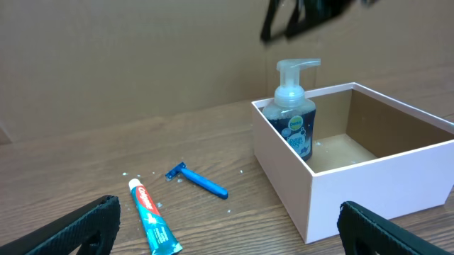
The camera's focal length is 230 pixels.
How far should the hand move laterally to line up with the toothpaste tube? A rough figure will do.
Roughly 73 mm left.

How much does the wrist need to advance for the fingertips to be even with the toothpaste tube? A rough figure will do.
Something like 109 mm.

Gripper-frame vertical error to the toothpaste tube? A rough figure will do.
167 mm down relative to the gripper axis.

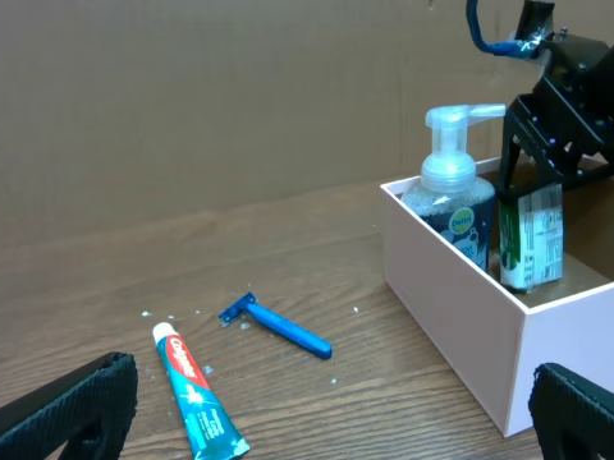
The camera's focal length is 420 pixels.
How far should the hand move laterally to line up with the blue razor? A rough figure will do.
Roughly 43 mm left.

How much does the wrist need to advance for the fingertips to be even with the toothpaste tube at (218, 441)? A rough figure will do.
Something like 108 mm.

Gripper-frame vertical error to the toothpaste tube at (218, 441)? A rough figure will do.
166 mm down relative to the gripper axis.

